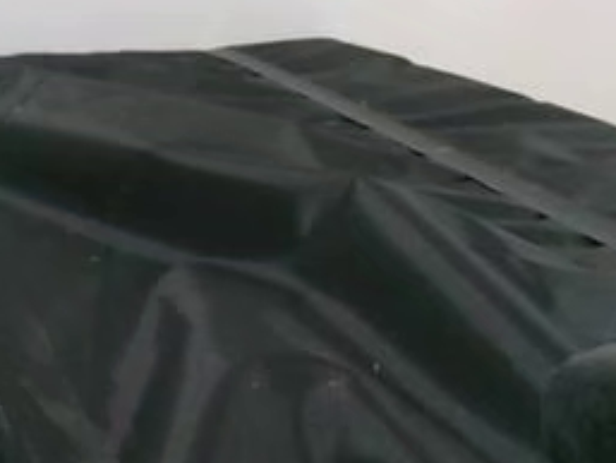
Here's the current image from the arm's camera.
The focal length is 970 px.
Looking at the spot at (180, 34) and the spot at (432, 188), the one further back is the spot at (180, 34).
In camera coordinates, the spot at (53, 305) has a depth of 31.4 cm.
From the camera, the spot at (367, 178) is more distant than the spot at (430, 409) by 8.7 cm.
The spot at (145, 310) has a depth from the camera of 31.4 cm.
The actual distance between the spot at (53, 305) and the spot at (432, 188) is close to 17.0 cm.
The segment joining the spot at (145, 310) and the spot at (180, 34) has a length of 36.1 cm.
